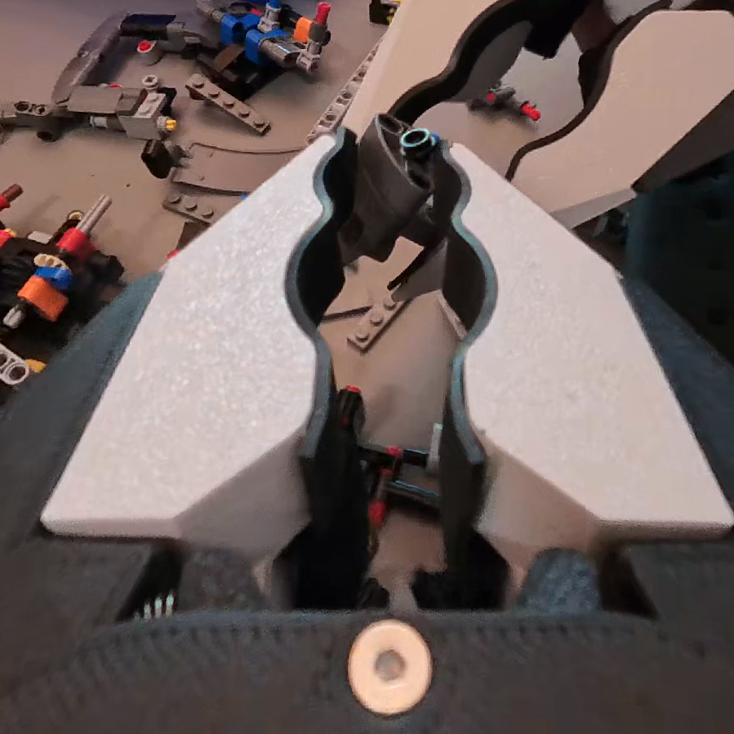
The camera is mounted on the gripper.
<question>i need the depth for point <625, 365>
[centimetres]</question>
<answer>8.0</answer>
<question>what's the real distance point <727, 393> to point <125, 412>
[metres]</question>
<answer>0.069</answer>
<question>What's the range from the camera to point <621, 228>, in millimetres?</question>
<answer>251</answer>
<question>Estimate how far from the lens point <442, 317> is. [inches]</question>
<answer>9.5</answer>
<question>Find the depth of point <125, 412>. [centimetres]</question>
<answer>7.8</answer>
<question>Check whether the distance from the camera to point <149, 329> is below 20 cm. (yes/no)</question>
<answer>yes</answer>
